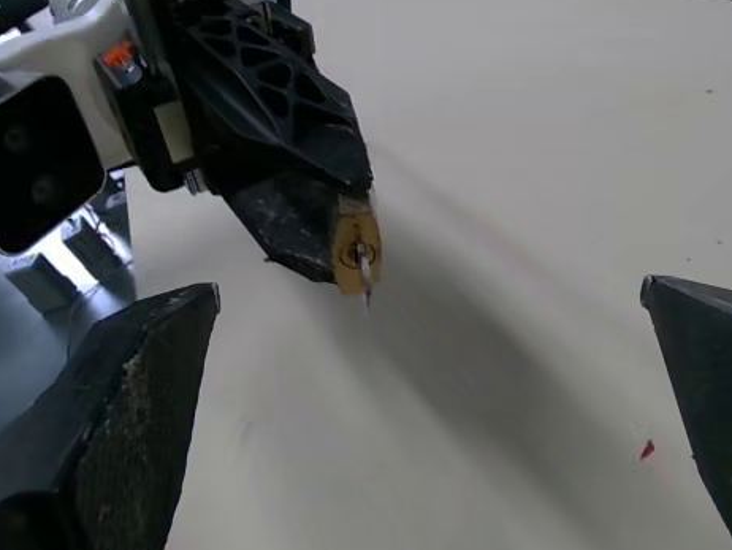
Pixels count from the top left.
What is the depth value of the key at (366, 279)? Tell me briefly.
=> It's about 14.9 centimeters away.
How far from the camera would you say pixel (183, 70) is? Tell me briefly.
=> 16.2 centimeters, roughly.
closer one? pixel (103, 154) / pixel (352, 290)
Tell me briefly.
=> Pixel (352, 290), by the look of it.
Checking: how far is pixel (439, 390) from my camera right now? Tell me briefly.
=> 23.7 centimeters or so.
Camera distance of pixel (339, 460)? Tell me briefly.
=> Maybe 23.4 centimeters.
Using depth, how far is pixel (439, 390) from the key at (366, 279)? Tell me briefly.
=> They're about 10.2 centimeters apart.
